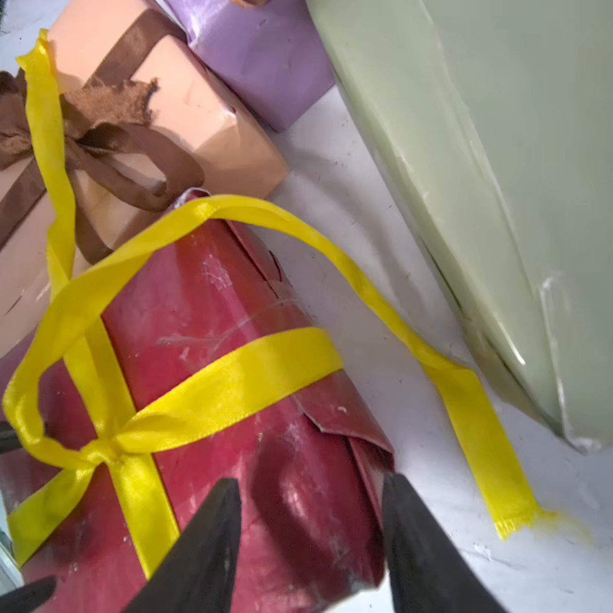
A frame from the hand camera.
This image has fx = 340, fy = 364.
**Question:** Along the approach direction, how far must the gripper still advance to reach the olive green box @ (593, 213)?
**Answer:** 28 mm

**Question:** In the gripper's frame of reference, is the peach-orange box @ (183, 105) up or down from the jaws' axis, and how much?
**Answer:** Up 91 mm

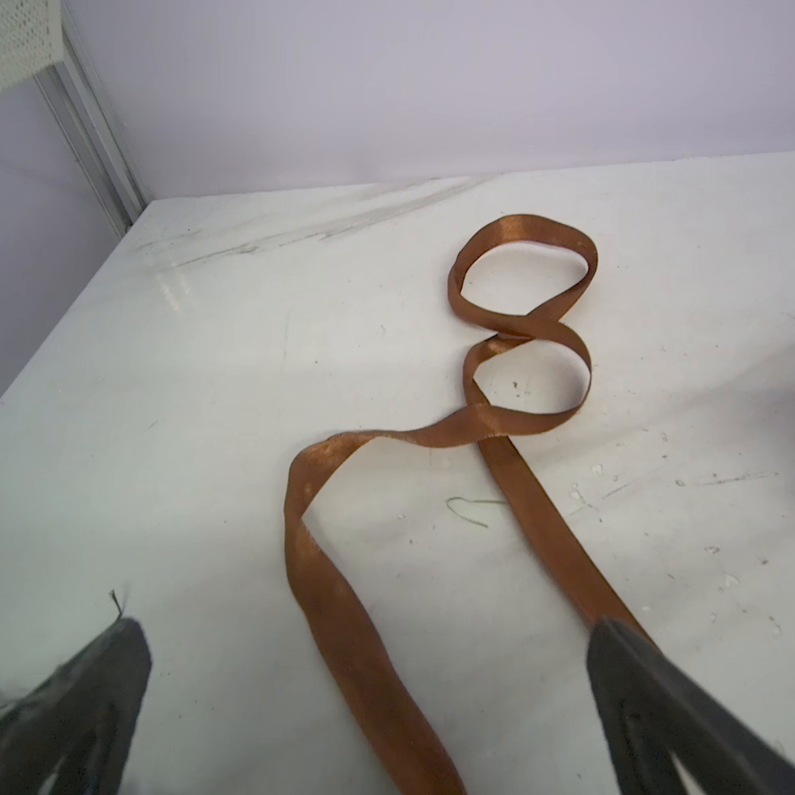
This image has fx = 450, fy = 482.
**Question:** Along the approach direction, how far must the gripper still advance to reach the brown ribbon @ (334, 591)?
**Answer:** 56 mm

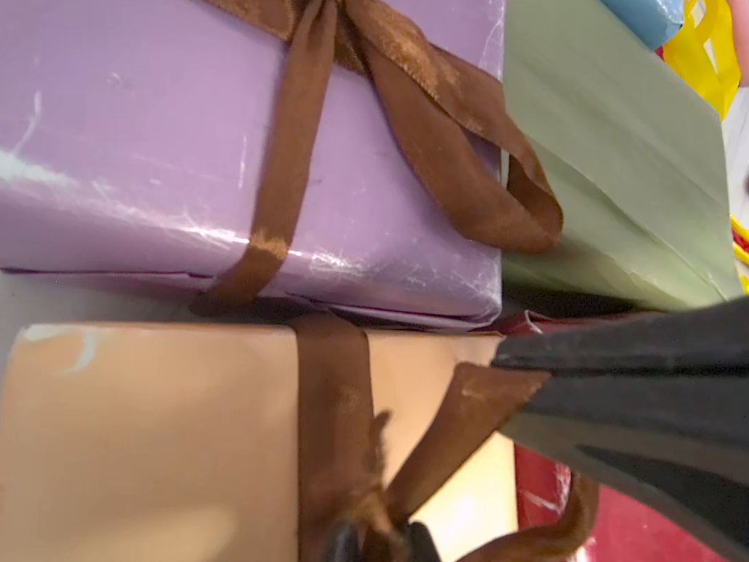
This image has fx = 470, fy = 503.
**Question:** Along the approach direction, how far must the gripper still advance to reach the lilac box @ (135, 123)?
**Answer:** 34 mm

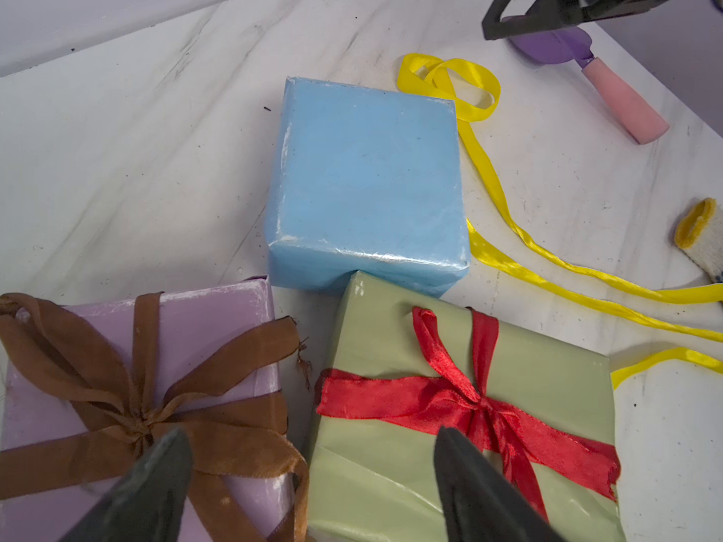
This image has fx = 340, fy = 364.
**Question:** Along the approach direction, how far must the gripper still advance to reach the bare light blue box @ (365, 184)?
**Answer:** 160 mm

